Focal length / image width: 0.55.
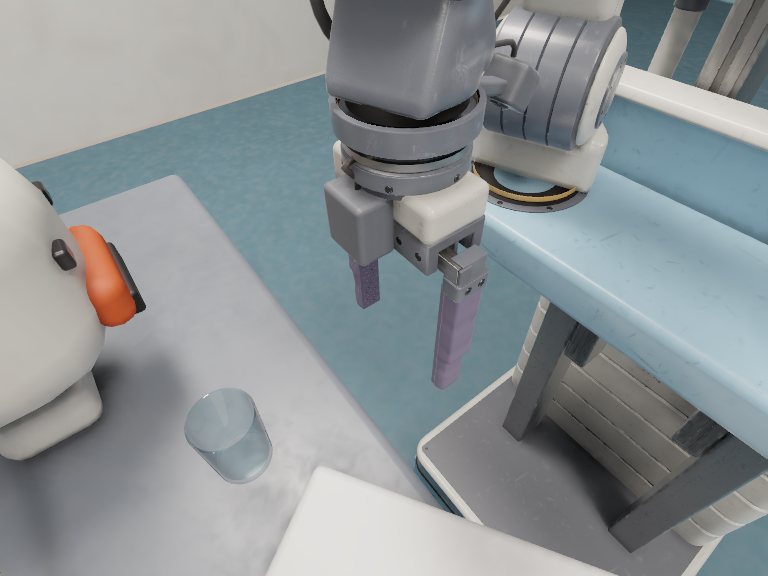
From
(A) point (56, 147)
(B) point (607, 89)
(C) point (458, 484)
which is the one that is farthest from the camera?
(A) point (56, 147)

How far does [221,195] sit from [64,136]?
1146mm

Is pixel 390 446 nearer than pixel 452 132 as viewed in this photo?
No

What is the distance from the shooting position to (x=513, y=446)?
1062 millimetres

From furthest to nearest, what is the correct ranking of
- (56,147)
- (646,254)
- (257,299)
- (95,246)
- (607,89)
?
(56,147), (257,299), (95,246), (646,254), (607,89)

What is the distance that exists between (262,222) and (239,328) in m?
1.530

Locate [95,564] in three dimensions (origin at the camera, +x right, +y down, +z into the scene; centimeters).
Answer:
(-27.1, 26.0, 41.0)

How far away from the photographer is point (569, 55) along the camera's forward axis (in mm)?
340

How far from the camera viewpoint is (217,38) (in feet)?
8.851

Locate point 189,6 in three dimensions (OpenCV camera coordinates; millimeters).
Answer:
(-1123, -1625, 2515)

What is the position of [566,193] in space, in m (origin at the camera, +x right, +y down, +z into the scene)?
(0.179, -0.093, 0.428)

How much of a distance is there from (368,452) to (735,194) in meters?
0.438

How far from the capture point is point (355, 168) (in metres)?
0.197

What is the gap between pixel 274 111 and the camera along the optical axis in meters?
2.816

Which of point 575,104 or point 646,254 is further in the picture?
point 646,254

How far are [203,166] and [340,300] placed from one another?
1.287 metres

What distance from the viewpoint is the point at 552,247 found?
1.280ft

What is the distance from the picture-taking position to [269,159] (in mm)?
2417

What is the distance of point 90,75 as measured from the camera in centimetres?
242.2

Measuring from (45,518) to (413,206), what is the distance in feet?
1.661

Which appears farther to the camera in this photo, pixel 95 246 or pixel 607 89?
pixel 95 246

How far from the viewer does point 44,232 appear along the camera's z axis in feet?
1.152

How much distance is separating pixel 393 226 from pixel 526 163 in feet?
0.951
